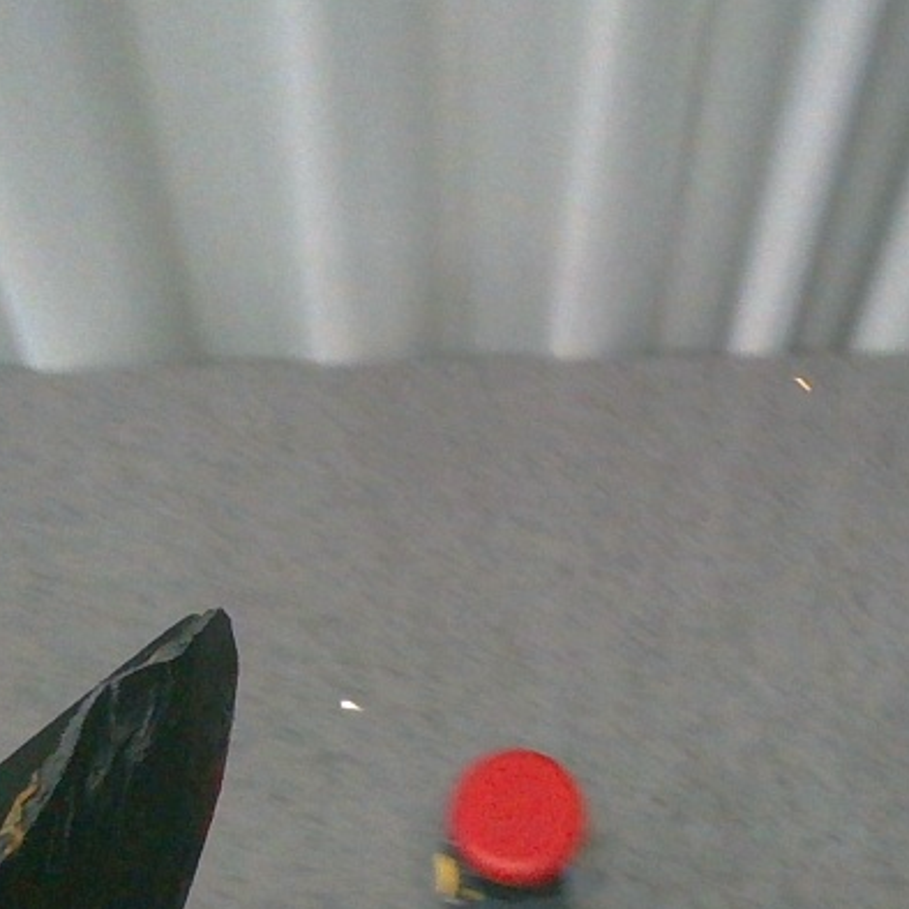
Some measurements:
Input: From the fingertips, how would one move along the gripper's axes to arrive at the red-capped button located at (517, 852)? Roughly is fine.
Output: Left by 10 mm; down by 153 mm; forward by 79 mm.
